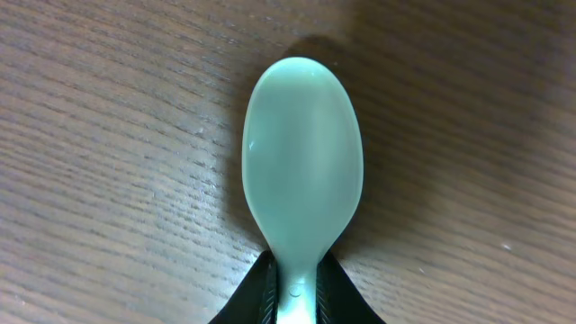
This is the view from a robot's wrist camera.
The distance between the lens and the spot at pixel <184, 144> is 8.7 cm.
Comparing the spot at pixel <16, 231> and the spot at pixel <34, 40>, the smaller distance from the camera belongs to the spot at pixel <34, 40>.
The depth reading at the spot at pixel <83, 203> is 9.6 cm.
